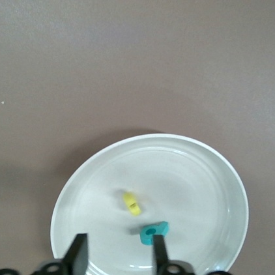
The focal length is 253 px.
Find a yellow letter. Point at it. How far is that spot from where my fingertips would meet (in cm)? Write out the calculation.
Where the fingertips would meet: at (121, 249), depth ≈ 16.4 cm
Yellow letter: at (132, 203), depth ≈ 25.6 cm
Forward = object depth - fingertip depth = 25.6 - 16.4 = 9.2 cm
Right of the fingertips ≈ 0.5 cm
Down from the fingertips ≈ -1.3 cm
Total distance = sqrt(forward^2 + right^2 + down^2) = sqrt(9.2^2 + 0.5^2 + (-1.3)^2) = 9.3 cm
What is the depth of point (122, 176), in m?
0.250
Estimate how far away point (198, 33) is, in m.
0.230
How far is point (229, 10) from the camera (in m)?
0.229
